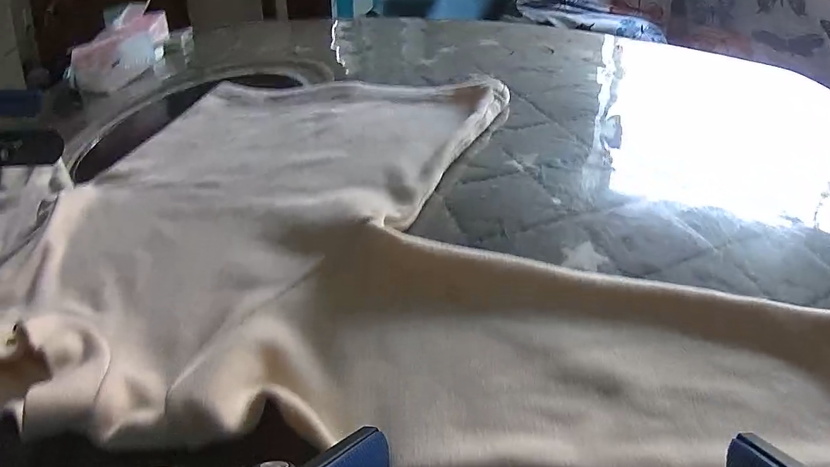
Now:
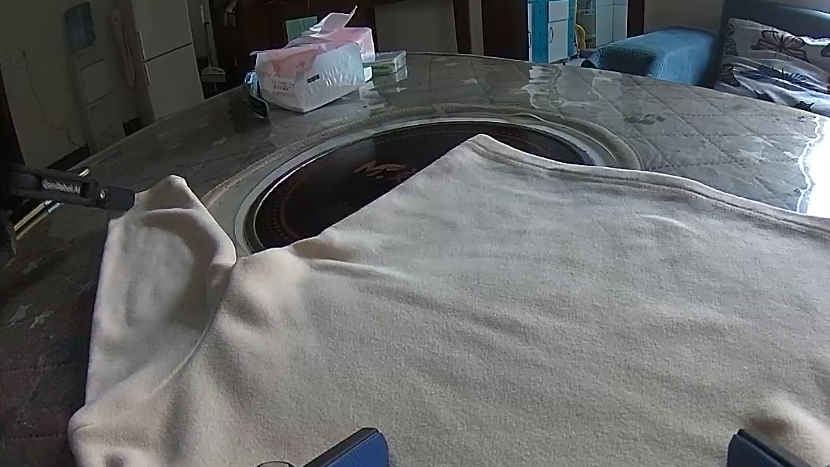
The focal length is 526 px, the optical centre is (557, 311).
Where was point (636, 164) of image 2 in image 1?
[332, 83]
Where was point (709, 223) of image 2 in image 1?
[358, 109]
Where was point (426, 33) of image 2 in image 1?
[232, 4]
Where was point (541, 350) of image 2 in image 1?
[222, 196]
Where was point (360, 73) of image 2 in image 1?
[152, 54]
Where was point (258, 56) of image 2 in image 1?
[73, 52]
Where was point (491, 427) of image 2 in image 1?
[186, 236]
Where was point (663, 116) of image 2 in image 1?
[374, 46]
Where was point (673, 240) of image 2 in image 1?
[326, 124]
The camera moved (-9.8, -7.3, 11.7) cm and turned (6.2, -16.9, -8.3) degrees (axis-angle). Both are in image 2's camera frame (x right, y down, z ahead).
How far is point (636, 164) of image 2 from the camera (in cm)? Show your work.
Same point in image 1: (332, 83)
Lens distortion: too large to triangulate
Estimated depth: about 34.7 cm
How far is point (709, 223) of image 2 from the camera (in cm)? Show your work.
Same point in image 1: (358, 109)
Lens distortion: too large to triangulate
Estimated depth: about 26.7 cm
